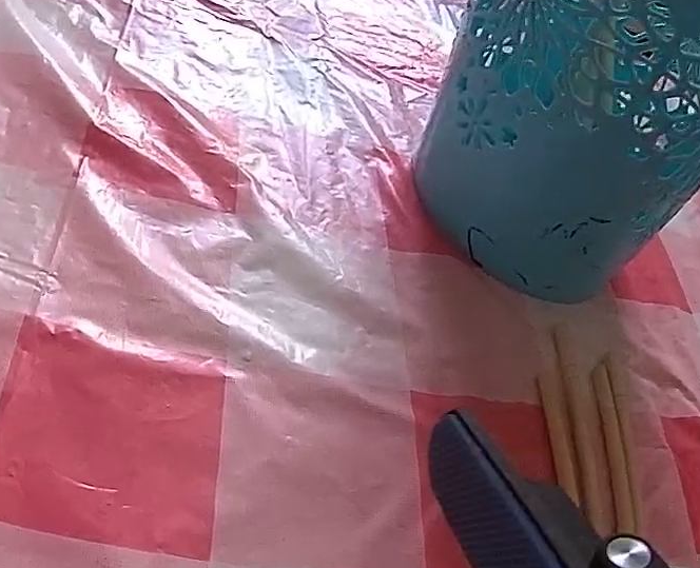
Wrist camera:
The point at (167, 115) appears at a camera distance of 22.5 centimetres.
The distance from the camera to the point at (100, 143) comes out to 20.2 centimetres.
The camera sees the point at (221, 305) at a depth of 18.2 centimetres.
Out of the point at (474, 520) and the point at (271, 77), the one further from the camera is the point at (271, 77).
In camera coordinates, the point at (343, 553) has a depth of 14.9 centimetres.
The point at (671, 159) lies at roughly 18.5 centimetres from the camera.
